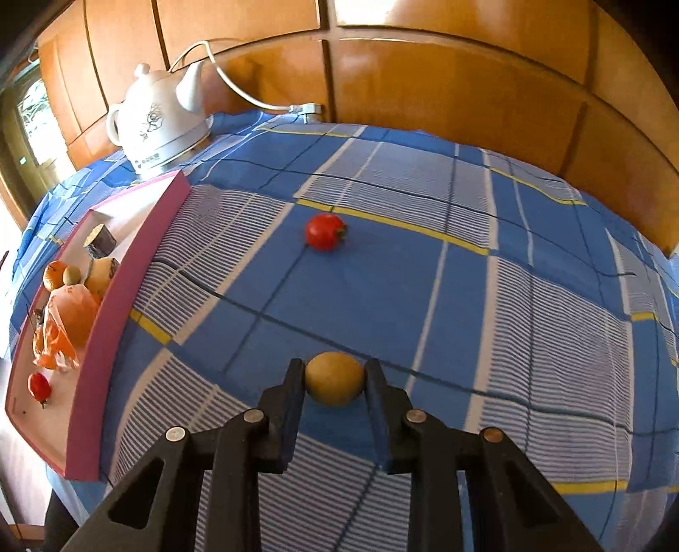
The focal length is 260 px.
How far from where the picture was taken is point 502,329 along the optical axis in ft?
0.453

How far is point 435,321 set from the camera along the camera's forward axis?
147 millimetres

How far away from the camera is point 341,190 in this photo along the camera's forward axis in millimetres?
223

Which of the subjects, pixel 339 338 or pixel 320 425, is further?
pixel 339 338

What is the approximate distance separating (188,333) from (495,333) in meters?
0.191

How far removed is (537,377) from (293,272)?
174 millimetres

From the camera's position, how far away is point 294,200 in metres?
0.220

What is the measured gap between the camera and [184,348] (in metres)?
0.139

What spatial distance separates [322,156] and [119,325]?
26.2 centimetres

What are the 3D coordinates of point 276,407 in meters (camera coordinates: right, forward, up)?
(-0.020, 0.083, -0.038)

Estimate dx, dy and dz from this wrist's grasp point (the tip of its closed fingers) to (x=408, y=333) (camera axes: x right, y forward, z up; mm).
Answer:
(41, 15, 15)

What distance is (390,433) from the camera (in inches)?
2.86

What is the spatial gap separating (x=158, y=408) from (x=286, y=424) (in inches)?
3.64

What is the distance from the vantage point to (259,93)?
1.149 feet

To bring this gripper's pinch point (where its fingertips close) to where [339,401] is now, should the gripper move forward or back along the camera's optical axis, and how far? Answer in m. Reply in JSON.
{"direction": "back", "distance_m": 0.023}

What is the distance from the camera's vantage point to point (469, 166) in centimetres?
24.8

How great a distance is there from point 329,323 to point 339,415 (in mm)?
53

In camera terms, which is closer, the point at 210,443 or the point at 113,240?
the point at 210,443

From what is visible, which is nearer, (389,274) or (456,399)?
(456,399)

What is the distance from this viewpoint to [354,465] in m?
0.105

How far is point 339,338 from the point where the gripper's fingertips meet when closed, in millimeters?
20

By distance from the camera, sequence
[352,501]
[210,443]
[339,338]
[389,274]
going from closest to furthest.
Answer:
[210,443] < [352,501] < [339,338] < [389,274]

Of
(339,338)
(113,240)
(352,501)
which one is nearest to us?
(352,501)

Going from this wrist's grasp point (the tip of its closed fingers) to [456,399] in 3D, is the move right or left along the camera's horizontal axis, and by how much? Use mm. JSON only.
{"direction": "right", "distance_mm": 63}

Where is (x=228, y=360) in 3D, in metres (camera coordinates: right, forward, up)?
(-0.061, 0.138, -0.037)

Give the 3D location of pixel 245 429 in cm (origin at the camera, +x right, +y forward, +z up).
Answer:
(-2.7, 6.9, -4.1)
